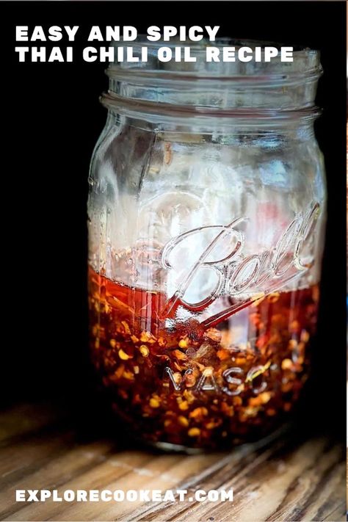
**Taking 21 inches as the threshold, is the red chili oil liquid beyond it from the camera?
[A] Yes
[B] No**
B

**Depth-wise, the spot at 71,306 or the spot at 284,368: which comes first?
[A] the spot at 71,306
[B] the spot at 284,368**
B

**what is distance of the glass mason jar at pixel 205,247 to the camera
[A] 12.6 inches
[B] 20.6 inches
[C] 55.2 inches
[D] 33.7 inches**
A

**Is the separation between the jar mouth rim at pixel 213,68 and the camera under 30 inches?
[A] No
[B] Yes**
B

